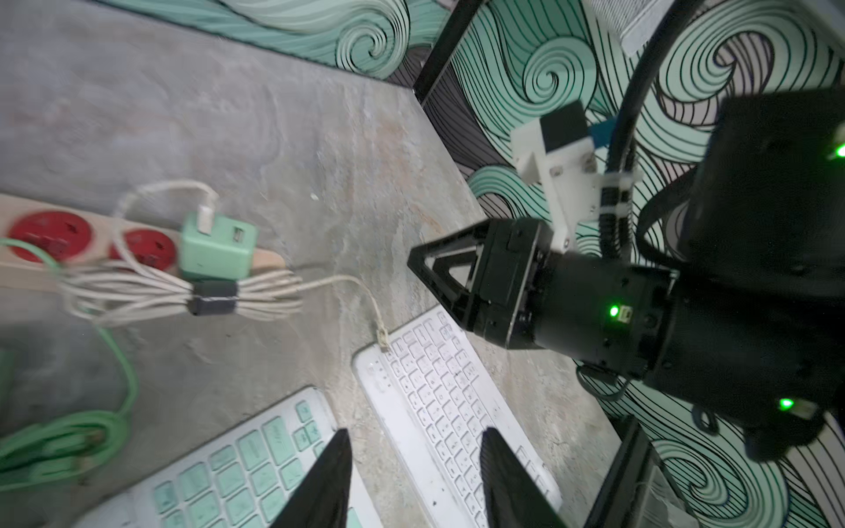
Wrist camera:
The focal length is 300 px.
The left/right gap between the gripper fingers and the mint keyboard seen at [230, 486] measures 5 in left.
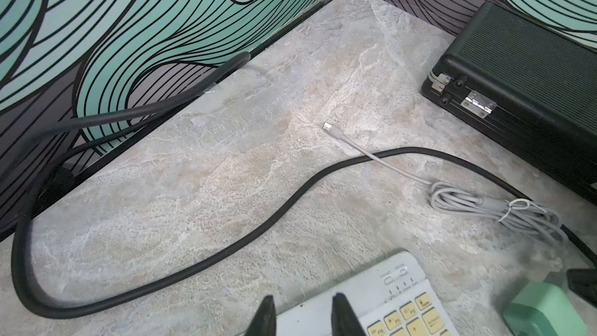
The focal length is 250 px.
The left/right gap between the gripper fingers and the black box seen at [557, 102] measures 12 in right.
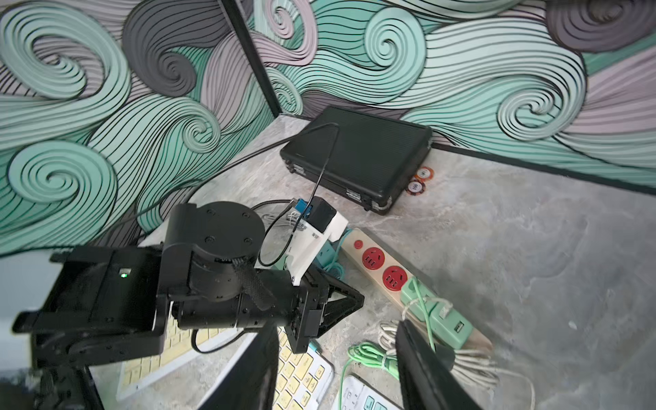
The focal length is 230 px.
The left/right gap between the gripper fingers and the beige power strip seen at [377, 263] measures 3 in right.
